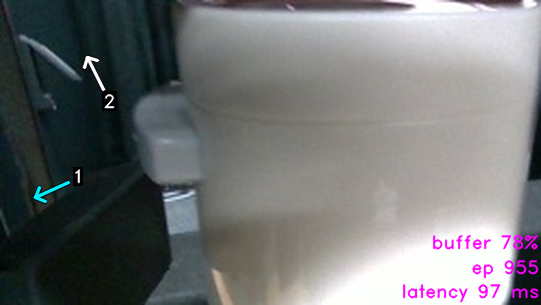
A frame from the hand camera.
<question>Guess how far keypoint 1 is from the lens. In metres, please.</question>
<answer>0.27</answer>
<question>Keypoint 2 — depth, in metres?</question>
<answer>1.81</answer>
